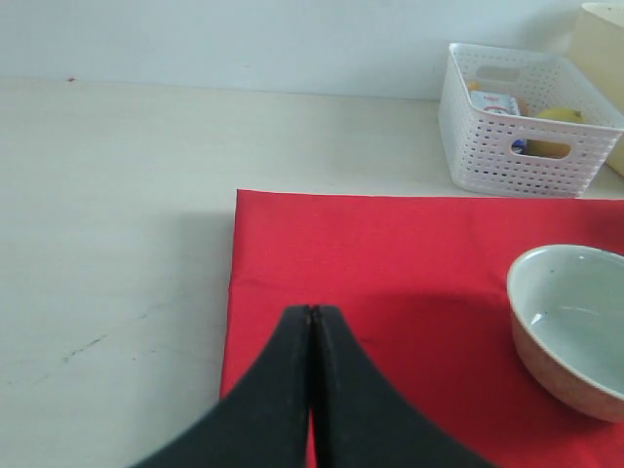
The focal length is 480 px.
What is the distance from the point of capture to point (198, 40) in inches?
24.28

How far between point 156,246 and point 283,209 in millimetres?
107

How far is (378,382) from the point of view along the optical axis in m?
0.08

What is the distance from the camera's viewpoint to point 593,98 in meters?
0.50

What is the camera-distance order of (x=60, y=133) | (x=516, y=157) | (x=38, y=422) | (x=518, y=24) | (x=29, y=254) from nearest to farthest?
(x=38, y=422) → (x=29, y=254) → (x=516, y=157) → (x=60, y=133) → (x=518, y=24)

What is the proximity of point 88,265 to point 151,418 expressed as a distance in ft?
0.47

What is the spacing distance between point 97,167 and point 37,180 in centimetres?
5.3

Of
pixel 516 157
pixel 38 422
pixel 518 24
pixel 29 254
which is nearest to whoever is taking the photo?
pixel 38 422

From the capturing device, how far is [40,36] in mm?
607

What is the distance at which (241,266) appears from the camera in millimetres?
352

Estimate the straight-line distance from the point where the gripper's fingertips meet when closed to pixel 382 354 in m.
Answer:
0.20

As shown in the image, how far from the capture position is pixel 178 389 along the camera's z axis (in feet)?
0.95

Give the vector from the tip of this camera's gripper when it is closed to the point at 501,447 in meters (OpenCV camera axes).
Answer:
(0.103, 0.097, 0.146)

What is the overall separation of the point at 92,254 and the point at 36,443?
15.0 cm

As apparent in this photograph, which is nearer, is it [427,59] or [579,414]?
[579,414]

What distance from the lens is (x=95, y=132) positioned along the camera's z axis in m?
0.53

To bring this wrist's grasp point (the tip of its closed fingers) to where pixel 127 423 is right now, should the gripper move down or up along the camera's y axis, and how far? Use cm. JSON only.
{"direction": "down", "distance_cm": 8.6}

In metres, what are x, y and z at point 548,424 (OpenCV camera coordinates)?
(0.137, 0.122, 0.278)

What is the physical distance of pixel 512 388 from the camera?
296 millimetres

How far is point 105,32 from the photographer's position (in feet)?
1.99

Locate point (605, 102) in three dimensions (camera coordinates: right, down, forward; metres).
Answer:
(0.294, -0.109, 0.481)

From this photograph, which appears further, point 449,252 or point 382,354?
point 449,252

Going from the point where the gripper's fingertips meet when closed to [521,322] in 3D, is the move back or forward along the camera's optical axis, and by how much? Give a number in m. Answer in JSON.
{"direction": "forward", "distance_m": 0.171}

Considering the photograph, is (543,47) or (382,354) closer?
(382,354)

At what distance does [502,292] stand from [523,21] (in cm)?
41.8

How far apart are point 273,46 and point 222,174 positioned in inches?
9.03

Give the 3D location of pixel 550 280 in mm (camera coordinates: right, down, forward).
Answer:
(169, 48, 340)
